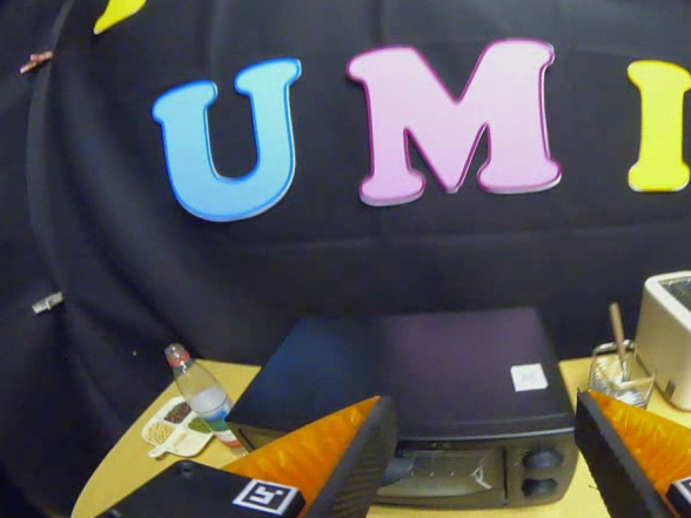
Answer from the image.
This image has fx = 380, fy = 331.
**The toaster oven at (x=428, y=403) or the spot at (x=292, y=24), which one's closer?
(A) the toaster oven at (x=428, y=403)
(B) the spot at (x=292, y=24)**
A

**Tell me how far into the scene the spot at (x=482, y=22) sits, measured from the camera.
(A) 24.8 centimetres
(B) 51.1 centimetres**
B

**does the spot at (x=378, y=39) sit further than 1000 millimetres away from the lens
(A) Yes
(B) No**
B

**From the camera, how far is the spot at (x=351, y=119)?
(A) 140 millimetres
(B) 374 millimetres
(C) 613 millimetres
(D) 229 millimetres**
C

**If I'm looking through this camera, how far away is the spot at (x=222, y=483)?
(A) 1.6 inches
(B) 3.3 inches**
B

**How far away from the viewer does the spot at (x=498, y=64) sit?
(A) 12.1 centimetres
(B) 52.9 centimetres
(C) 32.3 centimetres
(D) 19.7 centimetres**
B

